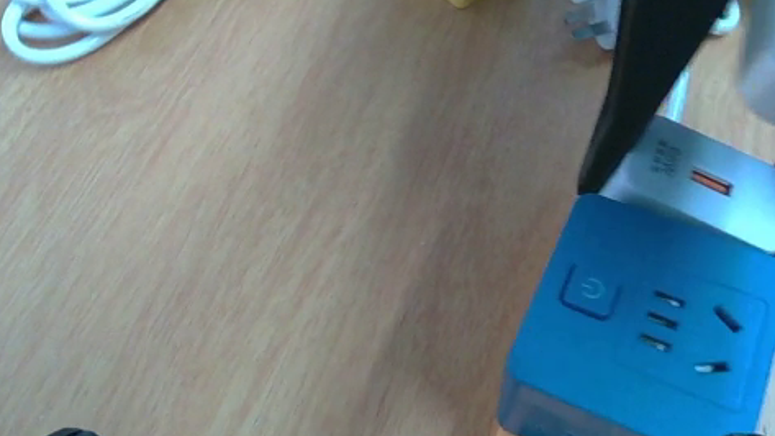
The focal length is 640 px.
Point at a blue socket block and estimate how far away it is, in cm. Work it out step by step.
Location: (643, 353)
Opposite edges: (535, 297), (762, 398)
Size in pixels = sqrt((762 - 535)**2 + (398 - 297)**2) = 248 px
True size ~ 5.8 cm
Distance = focal length * true size / size in pixels = 640 * 5.8 / 248 = 15.0 cm
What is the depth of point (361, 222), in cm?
27.6
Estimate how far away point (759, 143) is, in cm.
29.1
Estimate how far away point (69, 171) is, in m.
0.29
